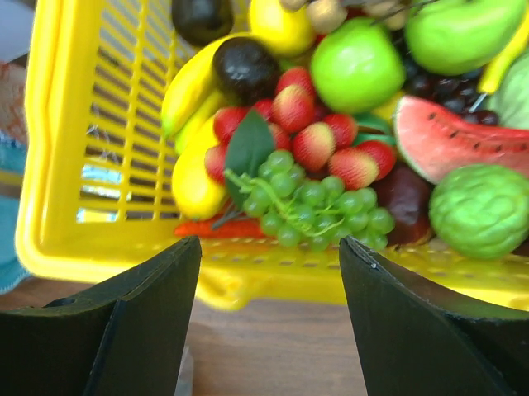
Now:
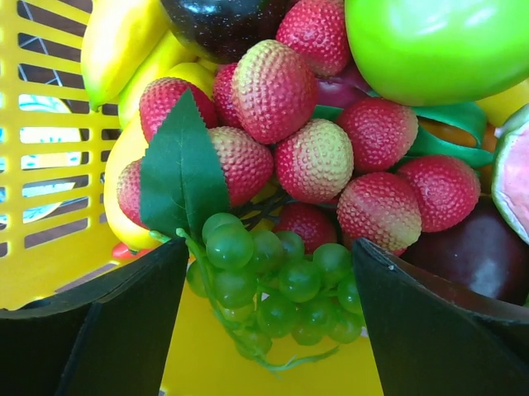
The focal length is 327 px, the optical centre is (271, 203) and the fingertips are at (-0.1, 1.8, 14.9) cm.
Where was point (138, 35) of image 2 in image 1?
[194, 96]
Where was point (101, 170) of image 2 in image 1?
[162, 181]
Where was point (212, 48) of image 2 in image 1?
[244, 94]
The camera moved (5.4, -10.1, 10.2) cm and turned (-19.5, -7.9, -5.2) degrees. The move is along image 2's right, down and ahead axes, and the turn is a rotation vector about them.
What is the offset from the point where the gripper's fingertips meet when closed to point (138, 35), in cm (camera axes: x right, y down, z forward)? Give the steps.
Same point in image 1: (194, 96)
Lens distortion: small
Without the rotation = (194, 96) rotated by (19.5, 7.9, 5.2) degrees = (248, -51)
Disparity in x = 248 - 138 = 110 px
Pixels from centre = 248 - 271 = -23 px
Depth = (focal length * move right - pixels from centre * move ahead) / disparity = (327 * 5.4 - (-23) * 10.2) / 110 = (1765.8 - (-234.6)) / 110 = 2000.4 / 110 = 18.2 cm
Right of the camera ~ -7.5 cm
Down from the camera ~ -9.5 cm
Offset = (right, down, depth) - fingertips = (-7.5, -9.5, 18.2) - (-0.1, 1.8, 14.9) = (-7.4, -11.3, 3.3) cm
Between the fingers? no
